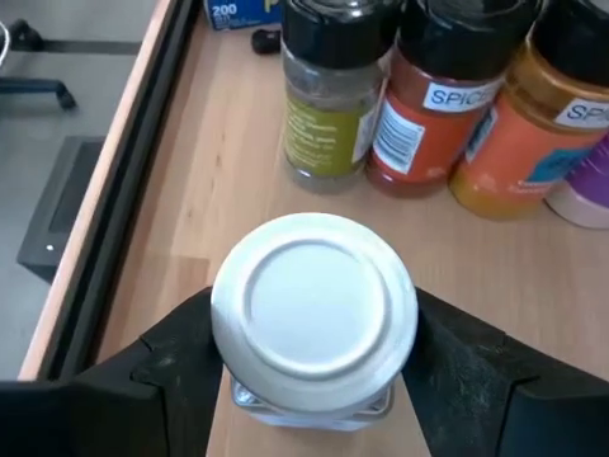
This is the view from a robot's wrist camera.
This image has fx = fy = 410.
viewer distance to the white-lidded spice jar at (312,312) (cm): 8
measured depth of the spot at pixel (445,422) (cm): 8
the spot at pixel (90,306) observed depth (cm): 23
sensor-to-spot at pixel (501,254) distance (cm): 21
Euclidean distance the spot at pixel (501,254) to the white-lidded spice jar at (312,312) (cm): 16
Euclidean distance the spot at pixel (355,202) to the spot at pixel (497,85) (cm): 9
